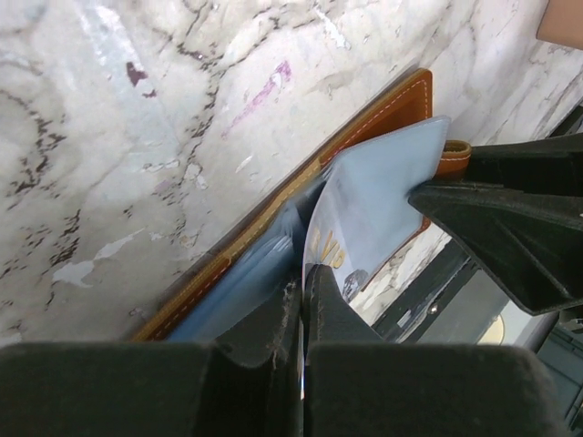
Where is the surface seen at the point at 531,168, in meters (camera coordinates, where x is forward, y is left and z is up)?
(0.166, -0.107, 0.022)

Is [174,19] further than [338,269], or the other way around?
[338,269]

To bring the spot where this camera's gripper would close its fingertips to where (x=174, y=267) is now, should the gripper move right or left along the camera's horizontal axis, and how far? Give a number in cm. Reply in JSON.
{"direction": "left", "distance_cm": 4.0}

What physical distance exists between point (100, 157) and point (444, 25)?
132mm

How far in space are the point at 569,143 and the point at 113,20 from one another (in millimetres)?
173

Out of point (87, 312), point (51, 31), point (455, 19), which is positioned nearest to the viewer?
point (51, 31)

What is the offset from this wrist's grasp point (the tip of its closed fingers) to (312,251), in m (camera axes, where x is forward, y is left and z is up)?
(0.001, -0.001, 0.008)

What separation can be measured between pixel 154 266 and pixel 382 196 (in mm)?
101

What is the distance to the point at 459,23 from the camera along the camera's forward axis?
0.506 ft

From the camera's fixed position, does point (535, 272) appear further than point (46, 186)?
Yes

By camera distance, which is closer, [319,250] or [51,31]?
[51,31]

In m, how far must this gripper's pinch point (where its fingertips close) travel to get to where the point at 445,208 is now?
0.069

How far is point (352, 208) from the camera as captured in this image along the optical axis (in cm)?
16.4

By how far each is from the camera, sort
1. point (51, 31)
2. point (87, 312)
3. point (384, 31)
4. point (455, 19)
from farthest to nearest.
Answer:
point (455, 19)
point (384, 31)
point (87, 312)
point (51, 31)

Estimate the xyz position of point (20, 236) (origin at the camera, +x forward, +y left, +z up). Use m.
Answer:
(0.082, 0.053, -0.004)

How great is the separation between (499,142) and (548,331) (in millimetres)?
2471

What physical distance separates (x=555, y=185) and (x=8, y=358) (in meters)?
0.194

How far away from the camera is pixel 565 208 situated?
13.8cm

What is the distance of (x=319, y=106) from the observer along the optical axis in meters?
0.123

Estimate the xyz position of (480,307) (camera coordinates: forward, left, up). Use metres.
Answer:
(0.556, -0.280, -0.132)

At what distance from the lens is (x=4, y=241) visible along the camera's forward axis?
0.265 ft

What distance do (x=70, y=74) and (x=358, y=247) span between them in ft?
0.442

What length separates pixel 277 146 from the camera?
4.66 inches

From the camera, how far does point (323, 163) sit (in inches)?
5.39

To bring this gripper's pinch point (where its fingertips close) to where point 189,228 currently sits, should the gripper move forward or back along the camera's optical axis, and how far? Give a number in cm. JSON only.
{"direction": "back", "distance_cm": 3.8}

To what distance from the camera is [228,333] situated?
85 mm

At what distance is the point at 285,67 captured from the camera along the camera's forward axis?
10.6 cm
